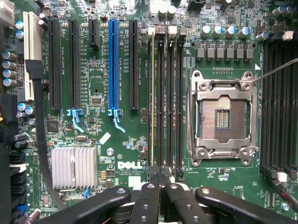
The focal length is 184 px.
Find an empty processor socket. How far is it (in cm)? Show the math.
Position in the image: (223, 116)
Endpoints: (221, 80), (222, 159)
Span in the image = sqrt((222 - 221)**2 + (159 - 80)**2) = 79 px
Actual span ~ 8.4 cm
Depth = focal length * actual span / span in the image = 184 * 8.4 / 79 = 19.6 cm
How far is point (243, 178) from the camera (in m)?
0.204
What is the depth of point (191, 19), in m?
0.195
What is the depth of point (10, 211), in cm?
17.6
